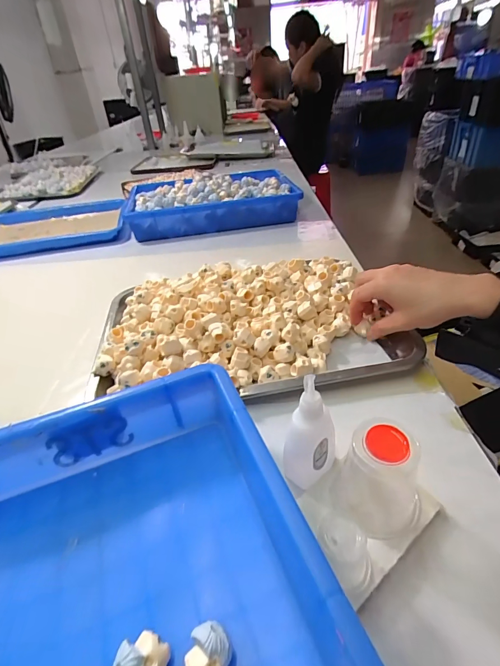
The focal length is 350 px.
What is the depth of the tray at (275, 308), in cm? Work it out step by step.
Endpoints: (93, 363), (425, 346)
True size ≈ 40.1 cm
Size in the image = √((425 - 93)² + (363 - 346)²) = 332 px
Depth = focal length × true size / size in the image = 350 × 40.1 / 332 = 42.3 cm
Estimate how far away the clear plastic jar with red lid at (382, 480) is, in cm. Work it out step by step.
Endpoints: (378, 422), (378, 539)
True size ≈ 7.8 cm
Size in the image = 539 - 422 = 117 px
Depth = focal length × true size / size in the image = 350 × 7.8 / 117 = 23.3 cm
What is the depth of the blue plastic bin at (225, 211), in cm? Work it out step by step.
Endpoints: (125, 215), (303, 193)
True size ≈ 40.2 cm
Size in the image = √((303 - 125)² + (215 - 193)²) = 179 px
Depth = focal length × true size / size in the image = 350 × 40.2 / 179 = 78.6 cm
